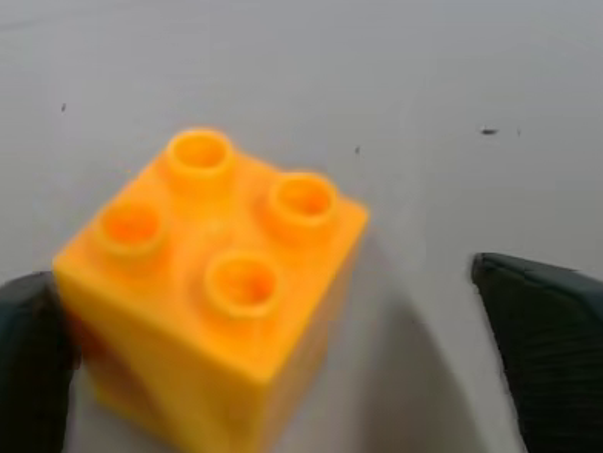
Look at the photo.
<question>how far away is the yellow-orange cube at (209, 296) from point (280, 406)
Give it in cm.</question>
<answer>~2.1 centimetres</answer>
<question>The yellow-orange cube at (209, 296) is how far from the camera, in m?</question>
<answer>Roughly 0.071 metres.</answer>
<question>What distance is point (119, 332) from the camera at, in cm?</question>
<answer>Roughly 7.6 centimetres from the viewpoint.</answer>
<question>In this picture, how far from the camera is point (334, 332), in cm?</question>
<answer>Around 10.3 centimetres.</answer>
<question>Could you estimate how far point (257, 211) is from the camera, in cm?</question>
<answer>8.2 centimetres.</answer>
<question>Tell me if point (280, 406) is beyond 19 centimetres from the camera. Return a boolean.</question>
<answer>False</answer>
